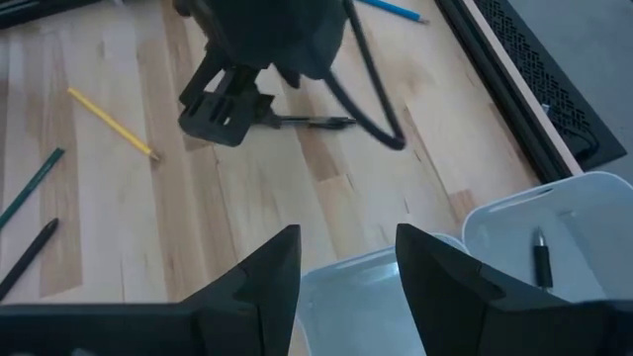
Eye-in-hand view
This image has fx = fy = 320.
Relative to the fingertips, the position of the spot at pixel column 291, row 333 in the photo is lower.
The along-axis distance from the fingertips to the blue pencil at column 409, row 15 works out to 14.4 inches.
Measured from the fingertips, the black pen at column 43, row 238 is 15.6 inches away.
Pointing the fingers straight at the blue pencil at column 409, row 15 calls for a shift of 4.3 inches right and 4.3 inches up.
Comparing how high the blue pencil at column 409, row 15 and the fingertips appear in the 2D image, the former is higher.
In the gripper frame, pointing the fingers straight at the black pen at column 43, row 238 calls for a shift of 12.3 inches left and 5.0 inches down.
